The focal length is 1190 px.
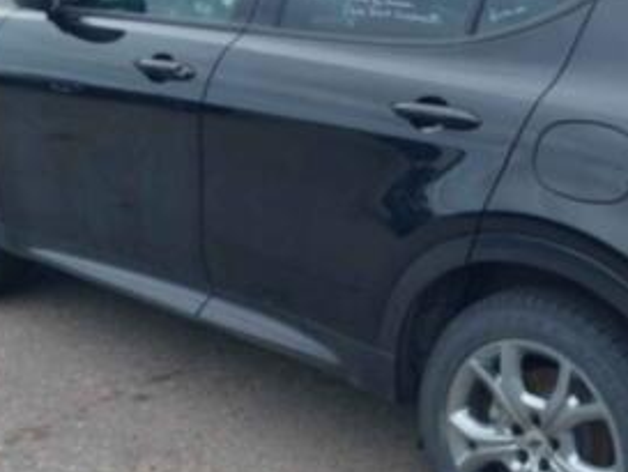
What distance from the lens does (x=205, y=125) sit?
11.7 ft

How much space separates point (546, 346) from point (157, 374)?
175 centimetres

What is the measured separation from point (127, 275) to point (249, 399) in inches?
22.4

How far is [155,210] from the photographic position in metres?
3.84

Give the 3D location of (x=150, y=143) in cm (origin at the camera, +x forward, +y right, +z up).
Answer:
(378, -50, 28)

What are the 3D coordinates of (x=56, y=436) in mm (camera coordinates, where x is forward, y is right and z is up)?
(3774, -769, -604)

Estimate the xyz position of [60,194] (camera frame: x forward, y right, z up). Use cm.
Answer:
(419, -84, 14)

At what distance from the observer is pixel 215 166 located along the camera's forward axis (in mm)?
3572

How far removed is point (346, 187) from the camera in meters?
3.21

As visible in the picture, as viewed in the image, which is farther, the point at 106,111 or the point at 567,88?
the point at 106,111

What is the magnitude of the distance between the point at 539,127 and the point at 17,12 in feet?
7.58

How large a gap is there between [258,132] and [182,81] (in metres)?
0.36

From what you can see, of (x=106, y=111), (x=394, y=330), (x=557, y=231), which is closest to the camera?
(x=557, y=231)

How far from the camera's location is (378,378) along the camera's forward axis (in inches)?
130

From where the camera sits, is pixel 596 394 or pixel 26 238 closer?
pixel 596 394

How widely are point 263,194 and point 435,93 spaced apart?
68cm

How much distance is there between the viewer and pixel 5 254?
465 centimetres

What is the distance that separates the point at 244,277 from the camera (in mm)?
3609

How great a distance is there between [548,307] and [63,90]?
1.95 meters

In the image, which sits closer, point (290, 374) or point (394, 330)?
point (394, 330)

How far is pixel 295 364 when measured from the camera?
4.23m

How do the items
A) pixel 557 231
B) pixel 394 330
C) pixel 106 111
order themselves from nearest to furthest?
pixel 557 231 → pixel 394 330 → pixel 106 111

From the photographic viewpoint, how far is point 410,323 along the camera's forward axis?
10.5 feet
